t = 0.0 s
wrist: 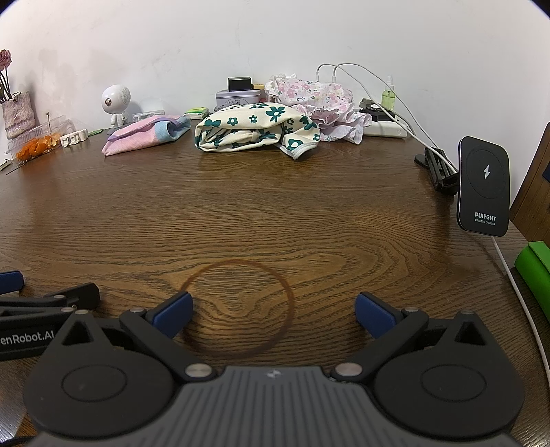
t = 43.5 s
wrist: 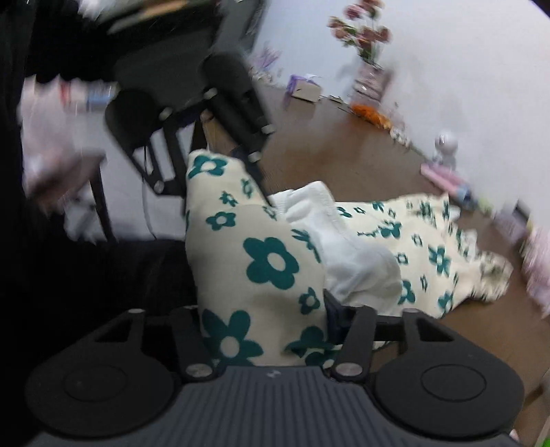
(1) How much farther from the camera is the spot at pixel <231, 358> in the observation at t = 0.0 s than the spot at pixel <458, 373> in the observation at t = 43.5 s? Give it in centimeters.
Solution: 8.5 cm
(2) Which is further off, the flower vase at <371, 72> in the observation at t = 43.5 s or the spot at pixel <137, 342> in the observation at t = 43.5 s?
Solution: the flower vase at <371, 72> in the observation at t = 43.5 s
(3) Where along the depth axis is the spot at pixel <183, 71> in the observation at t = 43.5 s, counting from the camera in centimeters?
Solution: 17.2 cm
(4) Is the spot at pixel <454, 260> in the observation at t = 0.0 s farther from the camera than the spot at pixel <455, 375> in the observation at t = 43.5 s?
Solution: yep
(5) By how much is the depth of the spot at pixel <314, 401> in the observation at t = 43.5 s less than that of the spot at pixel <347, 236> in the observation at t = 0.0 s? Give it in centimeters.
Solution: 16.9 cm
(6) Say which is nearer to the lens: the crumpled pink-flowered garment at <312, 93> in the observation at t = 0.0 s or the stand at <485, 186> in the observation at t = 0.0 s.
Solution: the stand
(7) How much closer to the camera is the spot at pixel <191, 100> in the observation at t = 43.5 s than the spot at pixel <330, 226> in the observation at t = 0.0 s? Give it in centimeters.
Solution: 3.8 cm
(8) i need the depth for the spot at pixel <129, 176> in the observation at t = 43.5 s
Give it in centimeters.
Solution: 148.7 cm
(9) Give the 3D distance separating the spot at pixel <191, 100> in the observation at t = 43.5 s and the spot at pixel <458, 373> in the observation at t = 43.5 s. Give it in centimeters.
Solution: 23.7 cm
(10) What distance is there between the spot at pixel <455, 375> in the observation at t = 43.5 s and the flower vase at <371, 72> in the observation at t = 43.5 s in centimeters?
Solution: 123.0 cm
